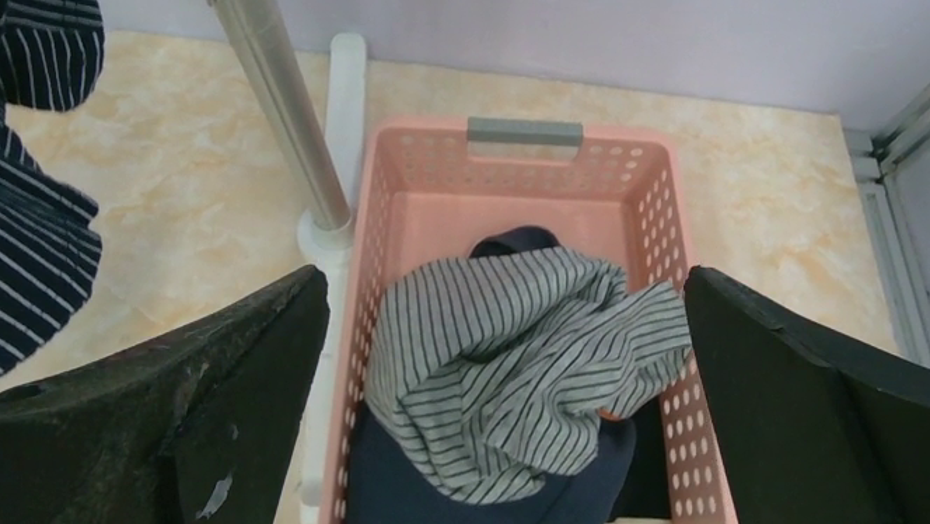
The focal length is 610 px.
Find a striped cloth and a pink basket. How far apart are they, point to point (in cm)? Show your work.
Striped cloth: pixel (520, 345), depth ≈ 31.0 cm
Pink basket: pixel (446, 196), depth ≈ 47.4 cm
Gap in the image plane ≈ 9.6 cm
Depth gap = 47.4 − 31.0 = 16.4 cm
Total distance = √(gap in the image plane² + depth gap²) = √(9.6² + 16.4²) = 19.0 cm
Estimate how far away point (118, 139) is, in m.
0.47
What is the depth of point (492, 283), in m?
0.34
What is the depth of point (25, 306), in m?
0.19
